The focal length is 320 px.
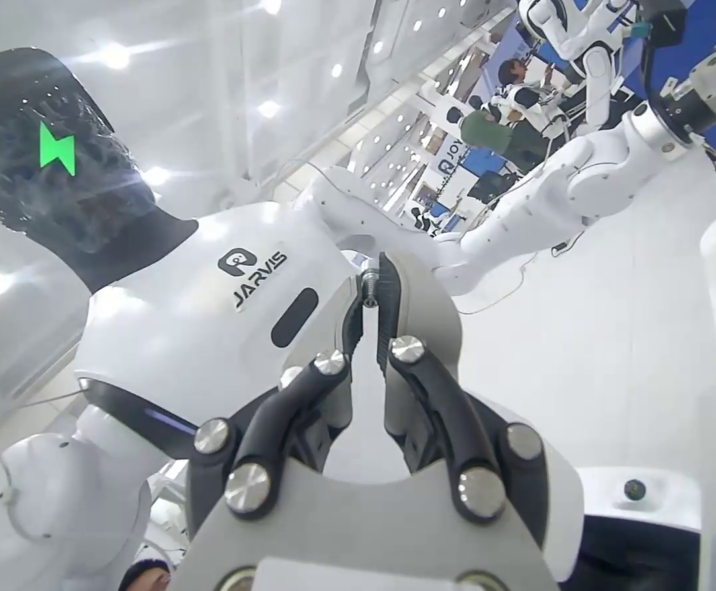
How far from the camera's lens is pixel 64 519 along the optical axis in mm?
239

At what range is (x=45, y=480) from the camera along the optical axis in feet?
0.798

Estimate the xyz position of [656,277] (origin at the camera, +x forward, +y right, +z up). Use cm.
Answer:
(147.1, 145.6, 8.4)

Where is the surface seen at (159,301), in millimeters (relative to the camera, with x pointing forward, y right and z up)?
(294, -183, -5)

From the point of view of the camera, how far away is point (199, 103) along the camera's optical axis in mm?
3676

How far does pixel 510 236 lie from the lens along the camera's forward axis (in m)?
0.491

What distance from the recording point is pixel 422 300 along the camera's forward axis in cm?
10.5

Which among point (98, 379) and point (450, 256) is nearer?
point (98, 379)

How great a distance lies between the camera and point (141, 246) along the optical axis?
352 mm

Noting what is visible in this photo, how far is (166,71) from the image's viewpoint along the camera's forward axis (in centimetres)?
318.1

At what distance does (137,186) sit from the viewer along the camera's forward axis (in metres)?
0.353

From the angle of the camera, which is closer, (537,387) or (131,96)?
(537,387)

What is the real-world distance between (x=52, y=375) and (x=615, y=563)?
5242 mm

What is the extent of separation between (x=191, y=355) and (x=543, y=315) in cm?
234.5

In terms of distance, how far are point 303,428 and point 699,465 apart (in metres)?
1.407

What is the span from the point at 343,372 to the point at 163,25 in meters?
4.360

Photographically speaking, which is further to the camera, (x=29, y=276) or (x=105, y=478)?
(x=29, y=276)
